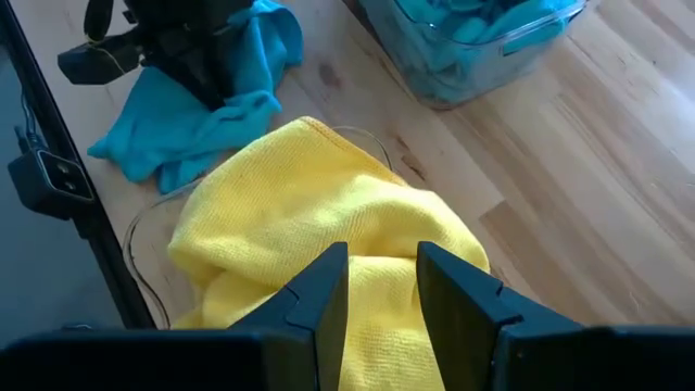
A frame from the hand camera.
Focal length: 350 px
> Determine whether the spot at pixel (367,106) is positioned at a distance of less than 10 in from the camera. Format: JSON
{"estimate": false}
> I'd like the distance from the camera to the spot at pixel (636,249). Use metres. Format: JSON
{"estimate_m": 0.308}
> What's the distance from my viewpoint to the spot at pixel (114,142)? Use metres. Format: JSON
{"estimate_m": 0.323}
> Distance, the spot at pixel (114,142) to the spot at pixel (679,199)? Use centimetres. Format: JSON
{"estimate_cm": 52.3}
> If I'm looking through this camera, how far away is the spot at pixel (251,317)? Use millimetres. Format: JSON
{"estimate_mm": 62}
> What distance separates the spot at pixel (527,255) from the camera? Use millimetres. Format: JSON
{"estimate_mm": 308}
